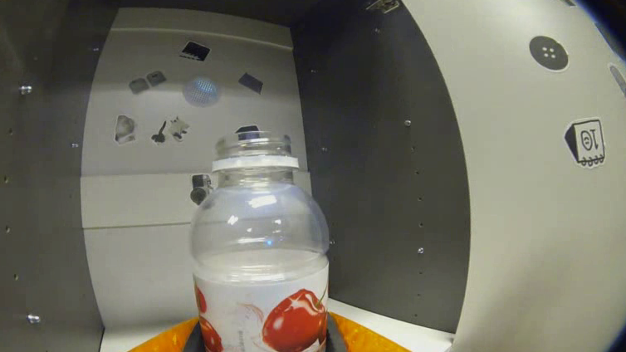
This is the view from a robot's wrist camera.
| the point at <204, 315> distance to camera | 9.4 cm |
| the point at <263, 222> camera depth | 9.9 cm |
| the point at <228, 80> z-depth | 42.0 cm |
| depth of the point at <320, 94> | 45.0 cm |
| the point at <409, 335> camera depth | 24.7 cm |
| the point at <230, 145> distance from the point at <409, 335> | 30.7 cm |
